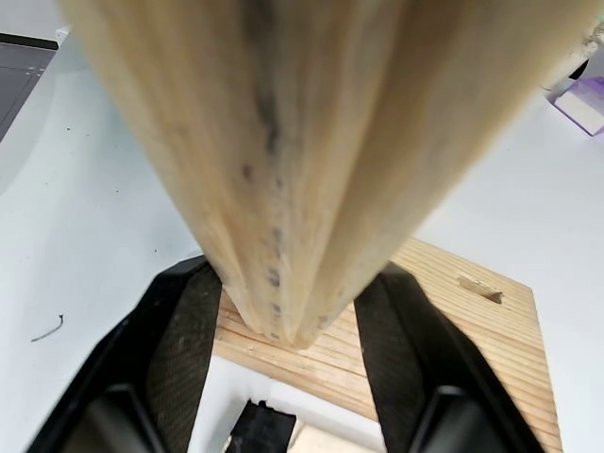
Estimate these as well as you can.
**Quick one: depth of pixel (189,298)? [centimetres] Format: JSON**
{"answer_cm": 6.7}

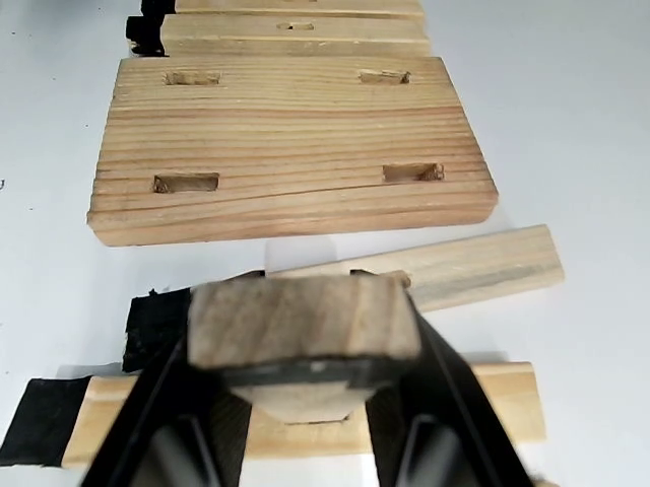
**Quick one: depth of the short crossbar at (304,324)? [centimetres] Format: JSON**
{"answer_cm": 5.8}

